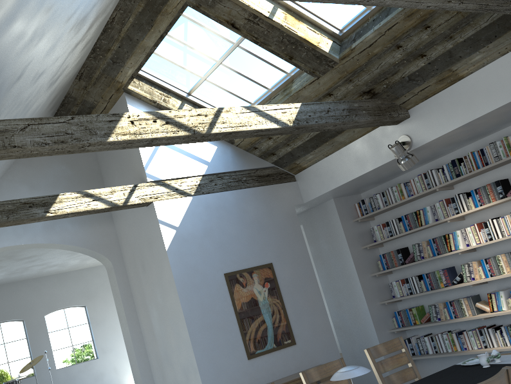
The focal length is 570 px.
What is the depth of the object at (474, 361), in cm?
441.8
